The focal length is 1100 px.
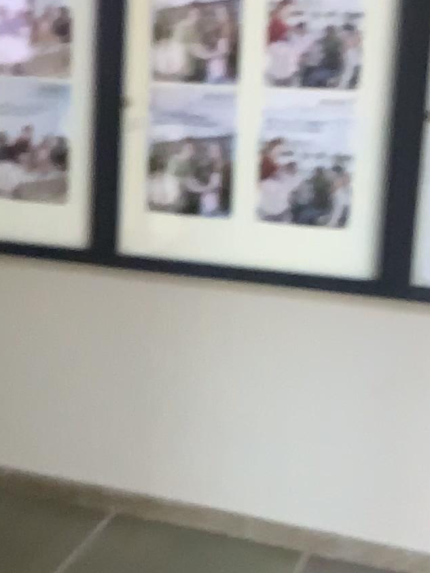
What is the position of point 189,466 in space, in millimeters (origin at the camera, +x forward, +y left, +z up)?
(3803, 87, -613)

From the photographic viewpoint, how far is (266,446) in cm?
371

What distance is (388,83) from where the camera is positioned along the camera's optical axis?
335cm

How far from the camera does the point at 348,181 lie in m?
3.46

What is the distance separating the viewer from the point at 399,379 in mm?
3537

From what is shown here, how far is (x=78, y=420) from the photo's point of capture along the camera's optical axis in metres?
3.89

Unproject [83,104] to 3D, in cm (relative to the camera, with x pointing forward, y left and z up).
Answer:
(364, 44, 61)

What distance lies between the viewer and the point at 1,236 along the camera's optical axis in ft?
12.5

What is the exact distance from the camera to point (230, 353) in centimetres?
368

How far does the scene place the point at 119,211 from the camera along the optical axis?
3.67 metres

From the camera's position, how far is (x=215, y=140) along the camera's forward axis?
3551mm
